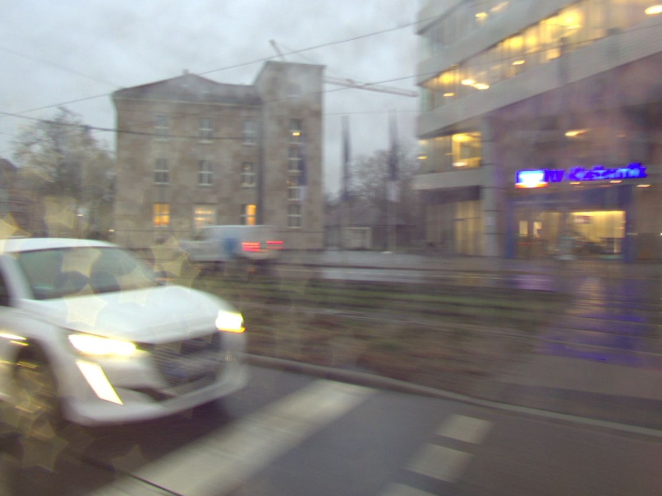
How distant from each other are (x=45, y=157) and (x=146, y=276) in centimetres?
7841

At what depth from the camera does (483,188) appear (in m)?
34.3

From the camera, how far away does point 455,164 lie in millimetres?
38564

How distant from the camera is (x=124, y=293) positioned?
463 cm

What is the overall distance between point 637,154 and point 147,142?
113ft

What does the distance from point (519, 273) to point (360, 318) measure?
13.1 m

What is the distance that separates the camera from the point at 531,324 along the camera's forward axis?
898cm

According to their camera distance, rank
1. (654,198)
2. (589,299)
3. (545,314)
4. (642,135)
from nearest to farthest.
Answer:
1. (545,314)
2. (589,299)
3. (642,135)
4. (654,198)

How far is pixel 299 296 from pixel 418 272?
33.7ft

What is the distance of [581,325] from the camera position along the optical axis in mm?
9151

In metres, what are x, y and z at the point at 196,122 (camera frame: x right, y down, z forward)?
(-11.22, -10.19, 45.68)

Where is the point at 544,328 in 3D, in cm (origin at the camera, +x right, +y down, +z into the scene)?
(315, 115, 860)

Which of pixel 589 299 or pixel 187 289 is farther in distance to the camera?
pixel 589 299

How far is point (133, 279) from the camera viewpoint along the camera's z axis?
538cm

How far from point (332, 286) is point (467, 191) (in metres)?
24.5

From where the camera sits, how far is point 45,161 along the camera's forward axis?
6583 centimetres

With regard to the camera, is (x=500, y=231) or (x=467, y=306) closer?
(x=467, y=306)

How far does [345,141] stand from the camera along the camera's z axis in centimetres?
2750

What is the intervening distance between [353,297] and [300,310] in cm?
301

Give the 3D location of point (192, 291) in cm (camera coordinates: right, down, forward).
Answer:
(-128, 39, 510)

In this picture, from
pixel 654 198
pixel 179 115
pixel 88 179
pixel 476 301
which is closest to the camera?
pixel 476 301

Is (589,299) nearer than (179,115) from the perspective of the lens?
Yes

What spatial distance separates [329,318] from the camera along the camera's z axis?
926 cm
